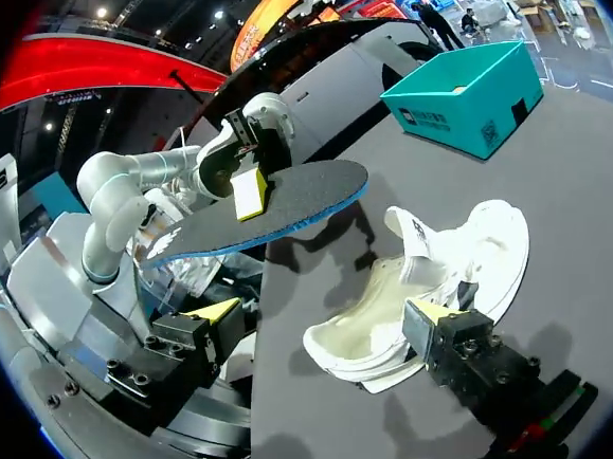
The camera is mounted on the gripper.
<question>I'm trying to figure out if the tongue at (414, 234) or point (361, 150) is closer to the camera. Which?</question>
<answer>tongue at (414, 234)</answer>
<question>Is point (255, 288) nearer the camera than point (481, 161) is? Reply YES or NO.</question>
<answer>NO</answer>
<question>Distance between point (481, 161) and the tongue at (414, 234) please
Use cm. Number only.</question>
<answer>33.1</answer>
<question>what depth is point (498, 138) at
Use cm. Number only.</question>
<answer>27.7</answer>
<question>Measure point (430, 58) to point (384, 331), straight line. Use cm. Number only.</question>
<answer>303.8</answer>
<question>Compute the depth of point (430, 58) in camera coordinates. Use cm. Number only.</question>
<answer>181.9</answer>
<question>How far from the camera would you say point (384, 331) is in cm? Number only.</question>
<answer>23.0</answer>
